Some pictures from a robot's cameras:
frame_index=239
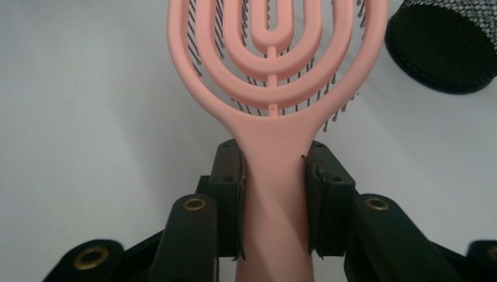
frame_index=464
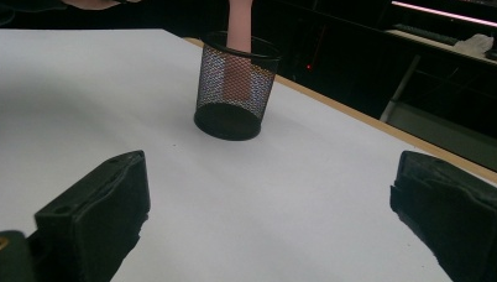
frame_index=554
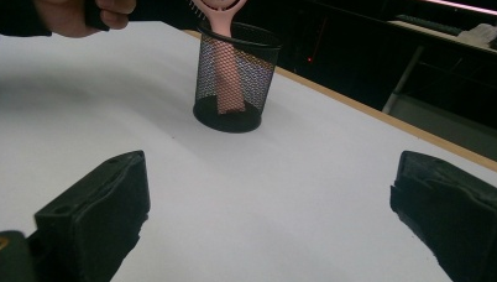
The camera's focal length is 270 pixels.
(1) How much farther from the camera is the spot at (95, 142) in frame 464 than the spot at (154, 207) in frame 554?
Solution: 58 millimetres.
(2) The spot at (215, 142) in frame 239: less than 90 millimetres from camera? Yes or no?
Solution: No.
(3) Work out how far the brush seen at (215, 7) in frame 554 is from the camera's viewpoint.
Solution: About 277 millimetres.
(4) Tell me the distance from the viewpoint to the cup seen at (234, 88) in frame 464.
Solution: About 272 millimetres.
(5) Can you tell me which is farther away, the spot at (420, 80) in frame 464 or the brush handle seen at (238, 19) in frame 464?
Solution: The spot at (420, 80) in frame 464.
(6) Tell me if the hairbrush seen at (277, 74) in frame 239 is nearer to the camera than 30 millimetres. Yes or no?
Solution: No.
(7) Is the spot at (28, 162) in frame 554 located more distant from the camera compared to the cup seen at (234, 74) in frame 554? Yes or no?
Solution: No.
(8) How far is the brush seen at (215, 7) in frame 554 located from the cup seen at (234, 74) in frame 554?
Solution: About 76 millimetres.
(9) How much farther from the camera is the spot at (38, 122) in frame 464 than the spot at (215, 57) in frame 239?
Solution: 179 millimetres.
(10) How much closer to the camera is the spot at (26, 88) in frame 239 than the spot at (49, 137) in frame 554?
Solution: 77 millimetres.
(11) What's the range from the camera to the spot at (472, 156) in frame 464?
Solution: About 1428 millimetres.
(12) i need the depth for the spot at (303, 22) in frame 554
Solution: About 1719 millimetres.
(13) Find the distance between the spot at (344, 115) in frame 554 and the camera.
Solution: About 400 millimetres.
